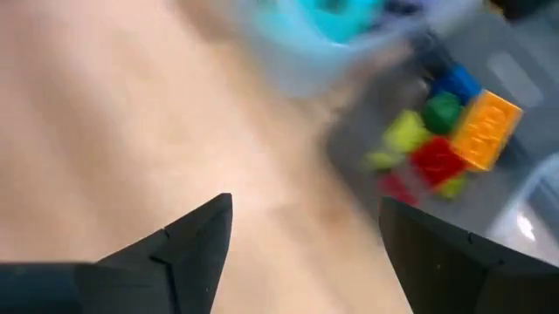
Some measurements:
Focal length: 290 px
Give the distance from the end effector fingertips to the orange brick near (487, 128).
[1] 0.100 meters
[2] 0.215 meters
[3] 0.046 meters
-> [2]
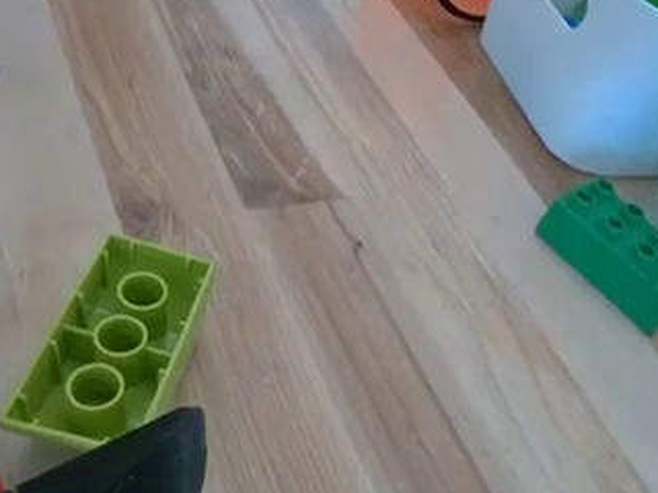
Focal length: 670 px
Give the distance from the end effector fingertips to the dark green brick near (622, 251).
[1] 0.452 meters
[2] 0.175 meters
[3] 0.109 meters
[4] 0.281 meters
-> [2]
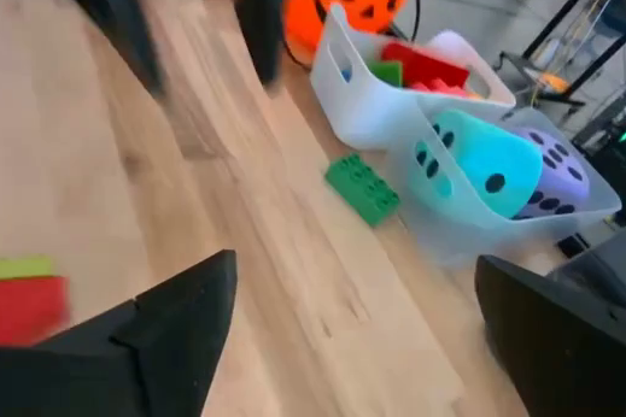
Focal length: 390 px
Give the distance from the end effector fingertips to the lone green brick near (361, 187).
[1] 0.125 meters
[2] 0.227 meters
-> [2]
